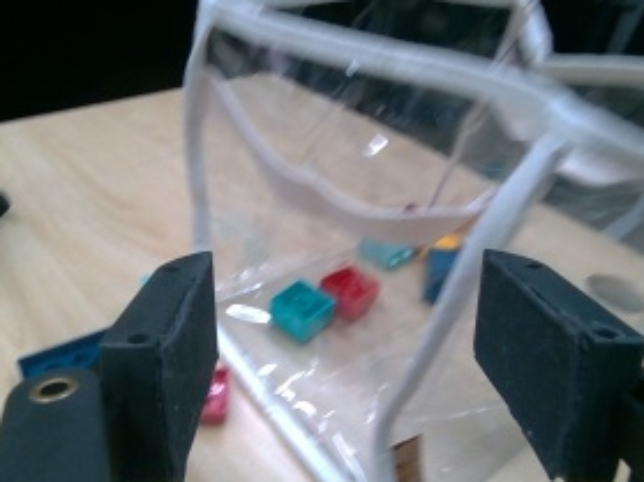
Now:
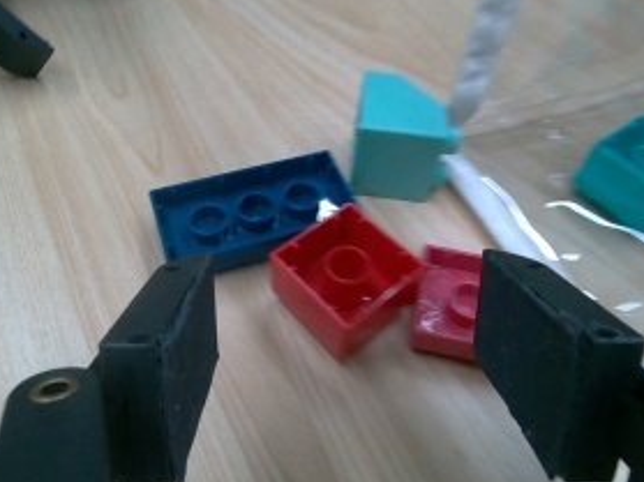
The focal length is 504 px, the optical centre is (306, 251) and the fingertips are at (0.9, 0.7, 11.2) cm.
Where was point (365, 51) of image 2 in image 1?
[158, 253]
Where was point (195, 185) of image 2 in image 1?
[45, 352]
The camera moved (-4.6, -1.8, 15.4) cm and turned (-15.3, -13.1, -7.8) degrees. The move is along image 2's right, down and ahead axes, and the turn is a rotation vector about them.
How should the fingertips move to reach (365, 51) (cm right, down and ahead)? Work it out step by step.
Same point in image 1: (158, 253)
Lens distortion: small
Corrected for the turn = (158, 253) rotated by (15.3, 13.1, 7.8) degrees = (285, 105)
Disparity in x = 285 - 365 = -80 px
Pixels from centre = 285 - 306 = -21 px
Depth = (focal length * move right - pixels from centre * move ahead) / disparity = (504 * (-4.6) - (-21) * 15.4) / (-80) = (-2318.4 - (-323.4)) / (-80) = -1995 / (-80) = 24.9 cm
Right of the camera = (x - centre x) * depth / focal length = (365 - 306) * 24.9 / 504 = 2.9 cm
Down from the camera = (y - centre y) * depth / focal length = (51 - 251) * 24.9 / 504 = -9.9 cm
Offset = (right, down, depth) - fingertips = (2.9, -9.9, 24.9) - (0.9, 0.7, 11.2) = (2.0, -10.6, 13.7) cm
Between the fingers? no
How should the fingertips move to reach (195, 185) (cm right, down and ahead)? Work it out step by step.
Same point in image 1: (45, 352)
Lens distortion: small, but the shift is too small to rely on once the turn is undone
Estimated depth: about 16.7 cm
Right of the camera = (x - centre x) * depth / focal length = (195 - 306) * 16.7 / 504 = -3.7 cm
Down from the camera = (y - centre y) * depth / focal length = (185 - 251) * 16.7 / 504 = -2.2 cm
Offset = (right, down, depth) - fingertips = (-3.7, -2.2, 16.7) - (0.9, 0.7, 11.2) = (-4.6, -2.9, 5.5) cm
Between the fingers? no
